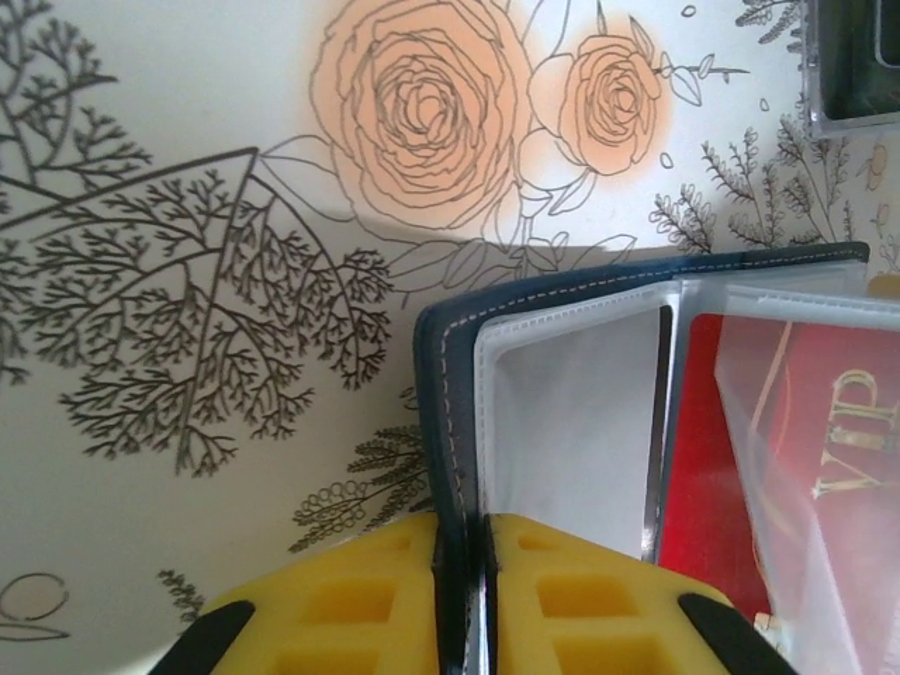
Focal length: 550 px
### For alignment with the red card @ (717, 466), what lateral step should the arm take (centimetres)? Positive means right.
6.1

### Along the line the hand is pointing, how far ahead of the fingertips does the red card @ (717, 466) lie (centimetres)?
3.4

